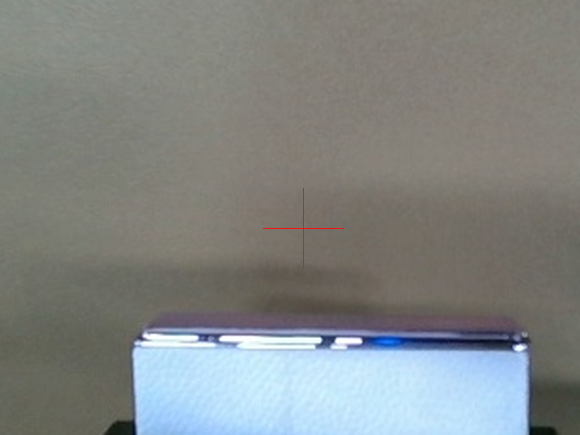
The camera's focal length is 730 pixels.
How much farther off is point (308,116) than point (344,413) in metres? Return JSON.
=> {"result_m": 0.057}
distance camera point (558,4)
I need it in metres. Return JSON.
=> {"result_m": 0.181}
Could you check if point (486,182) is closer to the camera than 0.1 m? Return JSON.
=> {"result": false}
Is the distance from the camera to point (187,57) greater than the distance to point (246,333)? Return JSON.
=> {"result": true}
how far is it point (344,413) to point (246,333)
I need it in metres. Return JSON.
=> {"result_m": 0.023}
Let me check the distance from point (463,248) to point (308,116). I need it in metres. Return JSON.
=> {"result_m": 0.055}
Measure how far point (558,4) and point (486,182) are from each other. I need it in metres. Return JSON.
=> {"result_m": 0.051}
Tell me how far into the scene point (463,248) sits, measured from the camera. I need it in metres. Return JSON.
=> {"result_m": 0.195}
